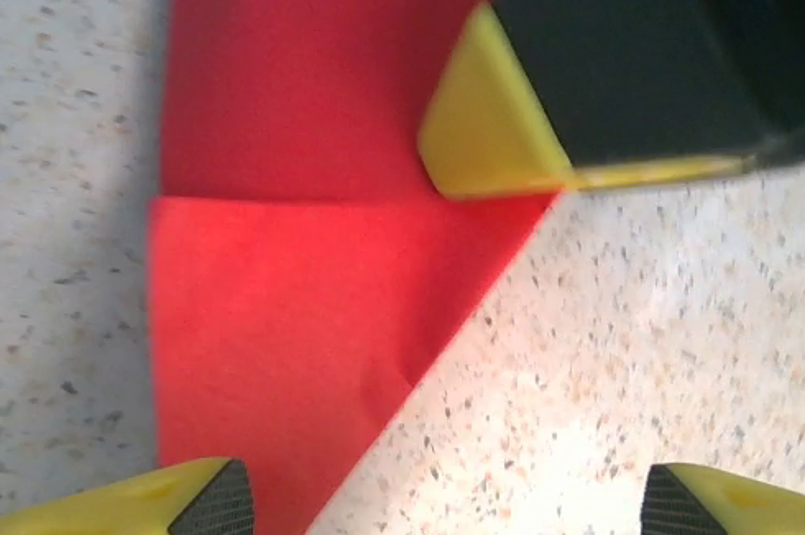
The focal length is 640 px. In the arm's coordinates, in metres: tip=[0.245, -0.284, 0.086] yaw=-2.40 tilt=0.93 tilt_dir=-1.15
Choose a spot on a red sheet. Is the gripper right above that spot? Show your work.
Red sheet: at (316, 274)
Spot straight below the gripper: (334, 504)
Offset right in the picture ≈ -0.014 m
Offset up in the picture ≈ 0.048 m
Picture right, in the arm's axes = (cos(yaw), sin(yaw)) = (cos(-2.40), sin(-2.40)) = (-0.737, -0.675)
Picture up, in the arm's axes = (-sin(yaw), cos(yaw)) = (0.675, -0.737)
Move = offset right × picture right + offset up × picture up = -0.014 × (-0.737, -0.675) + 0.048 × (0.675, -0.737) = (0.043, -0.026) m
Goal = tip + move = (0.245, -0.284) + (0.043, -0.026) = (0.288, -0.310) m
Length of the move = √(0.043² + (-0.026)²) = 0.050 m
Lined up (within 0.02 m)? 0.050 ≥ 0.02, so no
